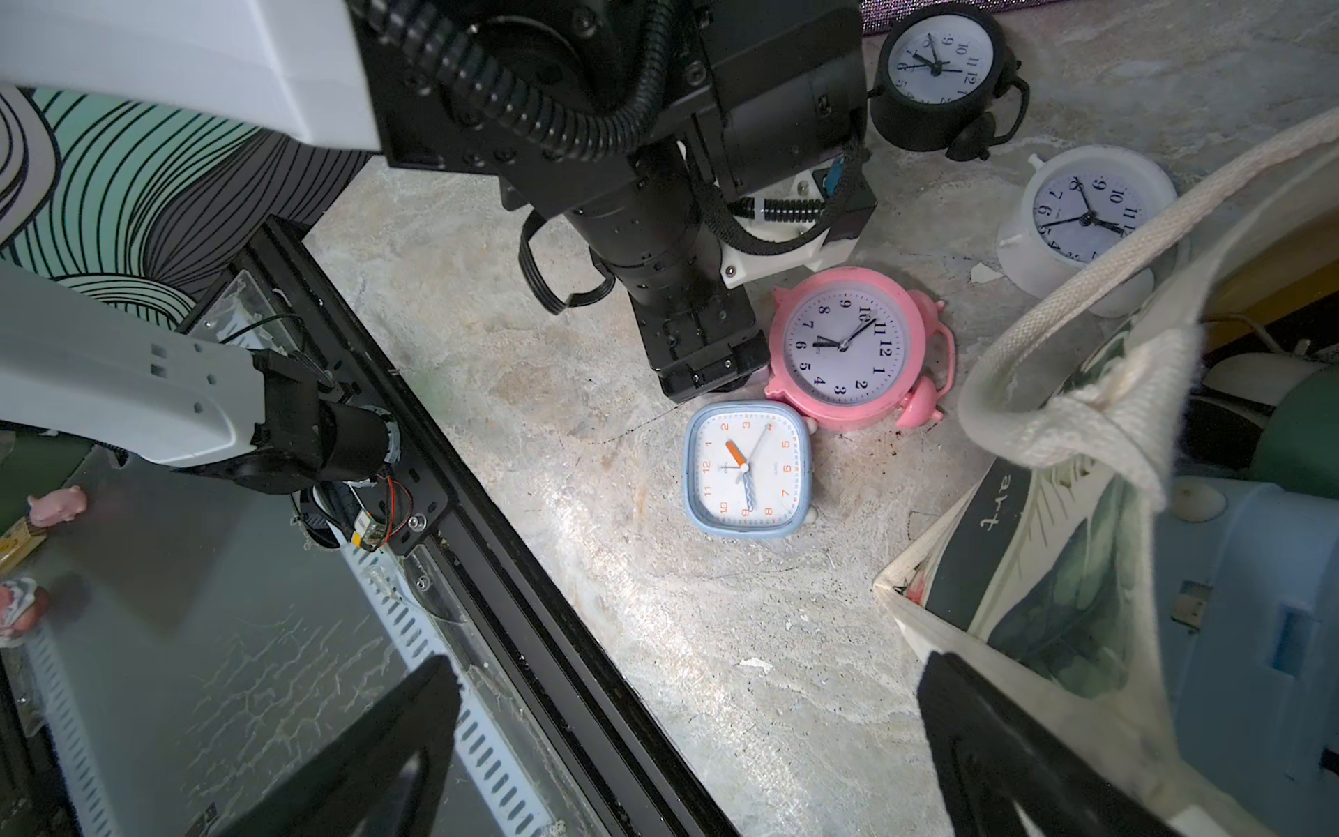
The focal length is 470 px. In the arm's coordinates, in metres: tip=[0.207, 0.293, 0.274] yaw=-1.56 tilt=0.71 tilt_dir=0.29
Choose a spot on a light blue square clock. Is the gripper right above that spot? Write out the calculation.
Light blue square clock: at (746, 443)
Going straight down, the gripper lands at: (763, 567)
Gap right in the image ≈ -0.009 m
Gap up in the image ≈ 0.084 m
Image right, in the arm's axes = (cos(yaw), sin(yaw)) = (cos(-1.56), sin(-1.56)) = (0.011, -1.000)
Image up, in the arm's axes = (-sin(yaw), cos(yaw)) = (1.000, 0.011)
Move = gap right × image right + gap up × image up = -0.009 × (0.011, -1.000) + 0.084 × (1.000, 0.011) = (0.084, 0.010) m
Goal = tip + move = (0.207, 0.293) + (0.084, 0.010) = (0.291, 0.303) m
Length of the move = √(0.084² + 0.010²) = 0.085 m
Lined up (within 0.02 m)? 0.085 ≥ 0.02, so no
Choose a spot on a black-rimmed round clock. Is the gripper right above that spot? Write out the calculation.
Black-rimmed round clock: at (950, 65)
Going straight down, the gripper lands at: (763, 567)
Gap right in the image ≈ 0.149 m
Gap up in the image ≈ 0.342 m
Image right, in the arm's axes = (cos(yaw), sin(yaw)) = (cos(-1.56), sin(-1.56)) = (0.011, -1.000)
Image up, in the arm's axes = (-sin(yaw), cos(yaw)) = (1.000, 0.011)
Move = gap right × image right + gap up × image up = 0.149 × (0.011, -1.000) + 0.342 × (1.000, 0.011) = (0.344, -0.145) m
Goal = tip + move = (0.207, 0.293) + (0.344, -0.145) = (0.551, 0.148) m
Length of the move = √(0.344² + (-0.145)²) = 0.373 m
Lined up (within 0.02 m)? 0.373 ≥ 0.02, so no
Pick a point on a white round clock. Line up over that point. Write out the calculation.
White round clock: at (1099, 190)
Going straight down, the gripper lands at: (763, 567)
Gap right in the image ≈ 0.229 m
Gap up in the image ≈ 0.235 m
Image right, in the arm's axes = (cos(yaw), sin(yaw)) = (cos(-1.56), sin(-1.56)) = (0.011, -1.000)
Image up, in the arm's axes = (-sin(yaw), cos(yaw)) = (1.000, 0.011)
Move = gap right × image right + gap up × image up = 0.229 × (0.011, -1.000) + 0.235 × (1.000, 0.011) = (0.238, -0.226) m
Goal = tip + move = (0.207, 0.293) + (0.238, -0.226) = (0.445, 0.067) m
Length of the move = √(0.238² + (-0.226)²) = 0.328 m
Already lined up (within 0.02 m)? 0.328 ≥ 0.02, so no
